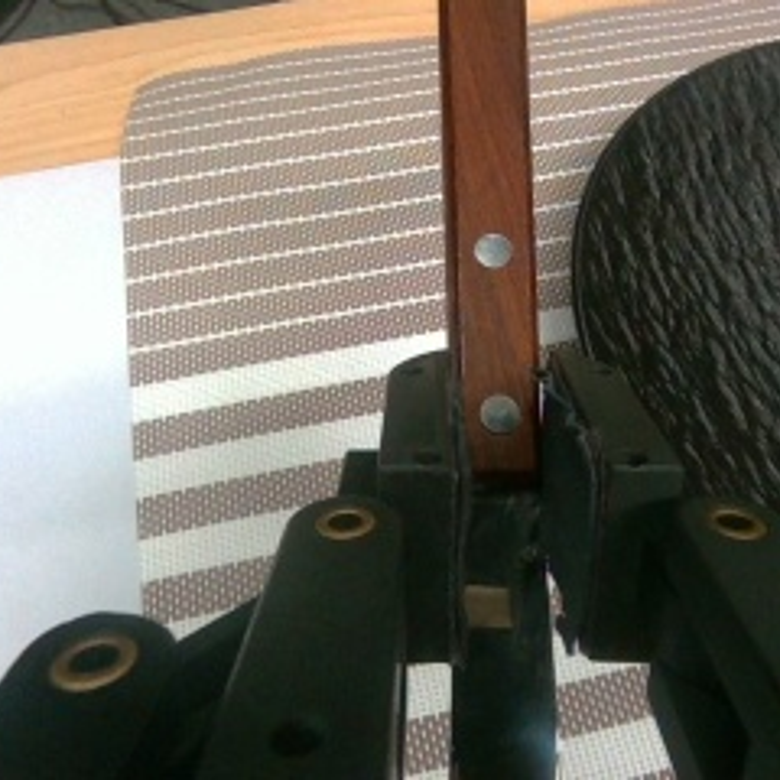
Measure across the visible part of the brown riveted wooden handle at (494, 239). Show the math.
Actual span ≈ 1.1 cm
Edge pixels: (449, 241), (530, 238)
Span in pixels = √((530 − 449)² + (241 − 238)²) = 81 px
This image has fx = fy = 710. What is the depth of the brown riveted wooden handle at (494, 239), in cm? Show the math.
Depth = focal length × actual span ÷ span in pixels = 710 × 1.1 ÷ 81 = 9.6 cm
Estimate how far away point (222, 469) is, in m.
0.191
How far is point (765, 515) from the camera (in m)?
0.073
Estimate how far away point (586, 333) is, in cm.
18.4
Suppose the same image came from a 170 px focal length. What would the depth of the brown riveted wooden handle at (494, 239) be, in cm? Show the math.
Depth = focal length × actual span ÷ span in pixels = 170 × 1.1 ÷ 81 = 2.3 cm
